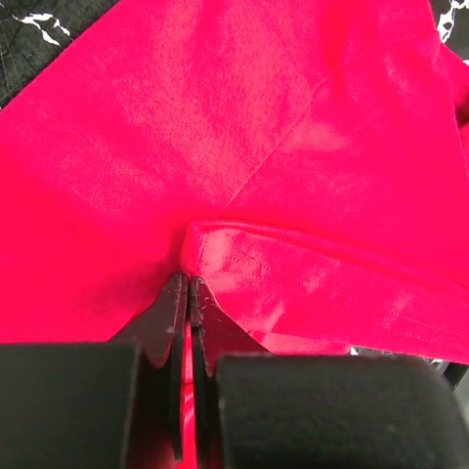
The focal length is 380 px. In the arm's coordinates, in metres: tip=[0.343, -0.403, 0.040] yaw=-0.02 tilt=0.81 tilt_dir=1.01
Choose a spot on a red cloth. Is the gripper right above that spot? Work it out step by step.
Red cloth: pixel (285, 150)
Where the gripper would land: (173, 276)
Error right in the image: about 0.054 m
Error up in the image: about 0.053 m
Image right, in the arm's axes = (cos(yaw), sin(yaw)) = (cos(-0.02), sin(-0.02)) = (1.000, -0.020)
Image up, in the arm's axes = (-sin(yaw), cos(yaw)) = (0.020, 1.000)
Move = error right * image right + error up * image up = 0.054 * (1.000, -0.020) + 0.053 * (0.020, 1.000) = (0.055, 0.052) m
Target = tip + move = (0.343, -0.403) + (0.055, 0.052) = (0.398, -0.351) m
Distance to move = sqrt(0.055^2 + 0.052^2) = 0.076 m
Lined up (within 0.02 m)? 0.076 >= 0.02, so no
